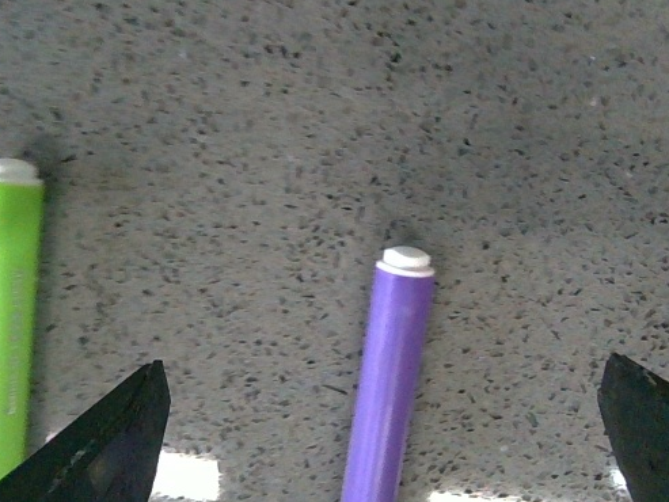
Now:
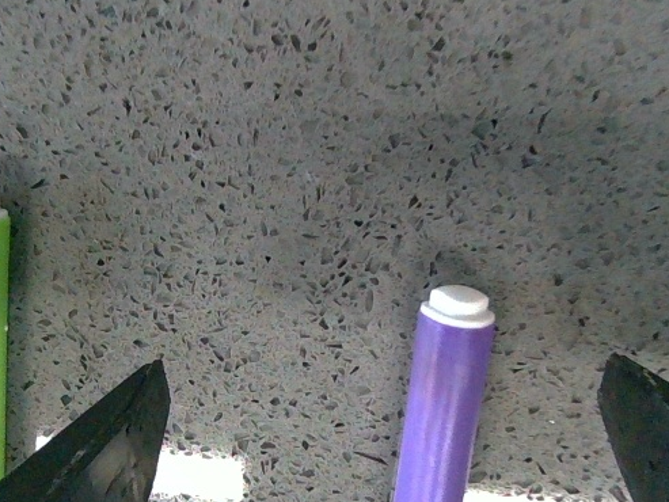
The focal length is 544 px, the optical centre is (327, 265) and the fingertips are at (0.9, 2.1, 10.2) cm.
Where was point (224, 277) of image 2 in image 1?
[220, 238]
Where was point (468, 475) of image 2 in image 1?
[413, 401]
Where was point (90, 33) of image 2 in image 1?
[117, 37]
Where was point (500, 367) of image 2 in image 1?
[440, 314]
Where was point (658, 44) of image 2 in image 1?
[562, 64]
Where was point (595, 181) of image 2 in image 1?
[514, 167]
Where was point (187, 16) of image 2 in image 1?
[197, 27]
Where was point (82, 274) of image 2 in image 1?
[101, 234]
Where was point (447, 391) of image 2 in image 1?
[396, 328]
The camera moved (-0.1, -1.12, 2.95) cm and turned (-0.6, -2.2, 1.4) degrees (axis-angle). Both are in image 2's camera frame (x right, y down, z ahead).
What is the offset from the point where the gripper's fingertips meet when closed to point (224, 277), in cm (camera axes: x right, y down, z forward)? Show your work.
Match in image 1: (220, 238)
Lens distortion: small
With the camera's turn undone = (220, 238) rotated by (0.6, 2.2, -1.4) degrees = (241, 235)
Shift in y = 235 − 277 = -42 px
Pixels from centre = 235 − 265 = -30 px
Depth = (focal length × move down − pixels from centre × move ahead) ÷ shift = (544 × (-1.12) − (-30) × 2.95) ÷ (-42) = (-609.28 − (-88.5)) ÷ (-42) = -520.78 ÷ (-42) = 12.4 cm
Right of the camera = (x − centre x) × depth ÷ focal length = (224 − 327) × 12.4 ÷ 544 = -2.3 cm
Down from the camera = (y − centre y) × depth ÷ focal length = (277 − 265) × 12.4 ÷ 544 = 0.3 cm
From the fingertips = (right, down, depth) − fingertips = (-2.3, 0.3, 12.4) − (0.9, 2.1, 10.2) = (-3.2, -1.8, 2.2) cm
Between the fingers? no
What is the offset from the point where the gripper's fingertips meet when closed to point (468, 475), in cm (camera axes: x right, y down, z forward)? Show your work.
Match in image 1: (413, 401)
Lens distortion: small
With the camera's turn undone = (413, 401) rotated by (0.6, 2.2, -1.4) degrees = (438, 393)
Shift in y = 393 − 475 = -82 px
Pixels from centre = 393 − 265 = 128 px
Depth = (focal length × move down − pixels from centre × move ahead) ÷ shift = (544 × (-1.12) − 128 × 2.95) ÷ (-82) = (-609.28 − 377.6) ÷ (-82) = -986.88 ÷ (-82) = 12.0 cm
Right of the camera = (x − centre x) × depth ÷ focal length = (468 − 327) × 12.0 ÷ 544 = 3.1 cm
Down from the camera = (y − centre y) × depth ÷ focal length = (475 − 265) × 12.0 ÷ 544 = 4.6 cm
From the fingertips = (right, down, depth) − fingertips = (3.1, 4.6, 12.0) − (0.9, 2.1, 10.2) = (2.2, 2.5, 1.8) cm
Between the fingers? no
